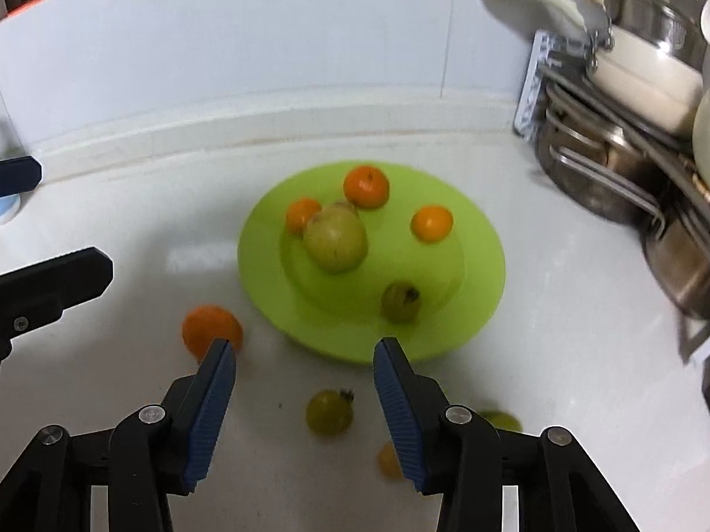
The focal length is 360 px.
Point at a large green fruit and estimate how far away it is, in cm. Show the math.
Position in the image: (333, 238)
Edge pixels: (321, 211), (350, 269)
Span in pixels = √((350 − 321)² + (269 − 211)²) = 65 px
True span ≈ 4.8 cm
Depth = focal length × true span ÷ span in pixels = 360 × 4.8 ÷ 65 = 26.6 cm
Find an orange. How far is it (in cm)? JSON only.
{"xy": [206, 322], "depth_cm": 22.1}
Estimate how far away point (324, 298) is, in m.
0.267
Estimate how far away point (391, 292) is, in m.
0.240
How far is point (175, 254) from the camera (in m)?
0.314
